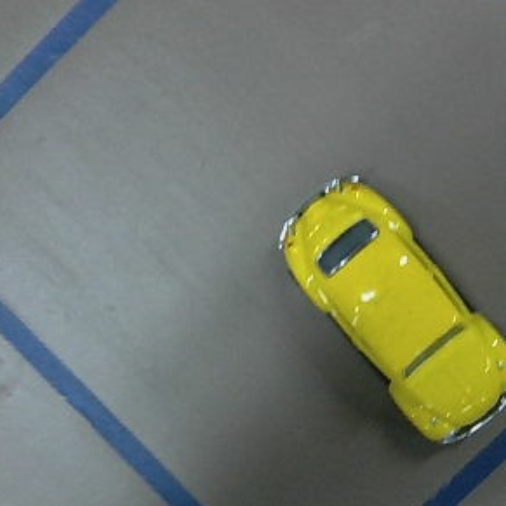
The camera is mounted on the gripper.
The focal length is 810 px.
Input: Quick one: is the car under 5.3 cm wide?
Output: yes
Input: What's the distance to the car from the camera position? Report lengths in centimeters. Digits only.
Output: 29.9
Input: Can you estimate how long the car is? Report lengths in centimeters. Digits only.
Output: 11.2
